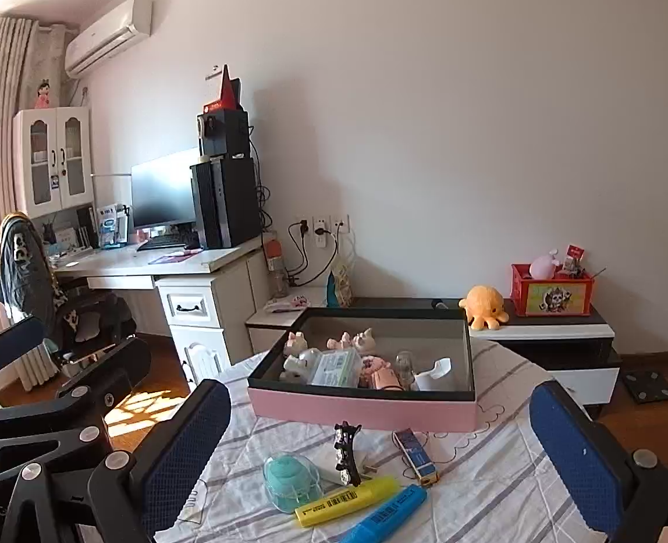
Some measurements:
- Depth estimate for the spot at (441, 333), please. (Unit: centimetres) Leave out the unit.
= 57.8
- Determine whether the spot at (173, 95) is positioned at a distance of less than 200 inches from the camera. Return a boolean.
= true
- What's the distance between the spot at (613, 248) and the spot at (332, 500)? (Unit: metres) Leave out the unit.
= 1.618
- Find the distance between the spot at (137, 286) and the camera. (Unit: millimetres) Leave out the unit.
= 1373
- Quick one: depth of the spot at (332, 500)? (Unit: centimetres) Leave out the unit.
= 28.6
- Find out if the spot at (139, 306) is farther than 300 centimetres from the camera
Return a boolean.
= false
